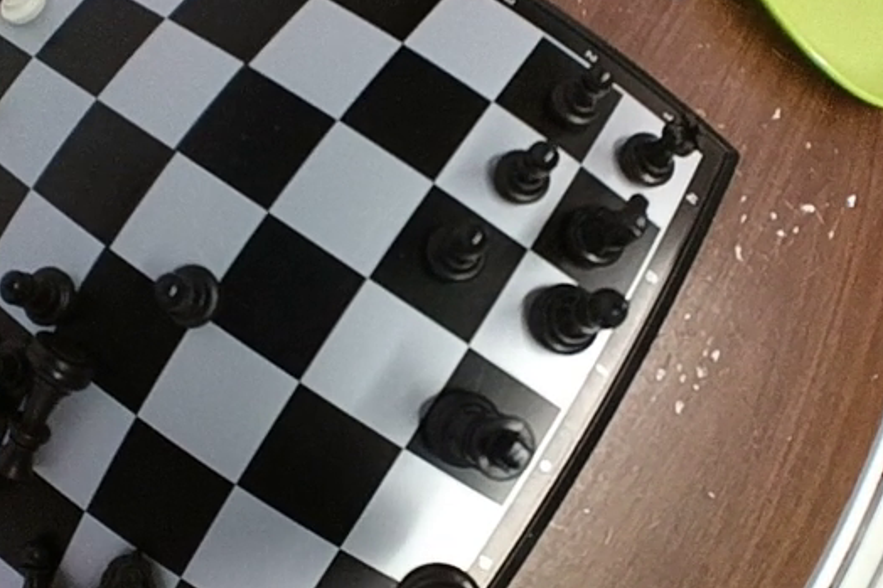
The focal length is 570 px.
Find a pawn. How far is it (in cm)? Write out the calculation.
Position in the image: (521, 171)
Endpoints: (520, 150), (537, 199)
Apparent span = sqrt((537 - 520)**2 + (199 - 150)**2) = 52 px
Actual span ~ 1.4 cm
Distance = focal length * actual span / apparent span = 570 * 1.4 / 52 = 15.3 cm
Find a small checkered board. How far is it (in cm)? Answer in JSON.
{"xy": [251, 98], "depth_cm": 14.0}
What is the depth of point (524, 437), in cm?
10.7
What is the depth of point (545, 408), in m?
0.152
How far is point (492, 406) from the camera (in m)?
0.142
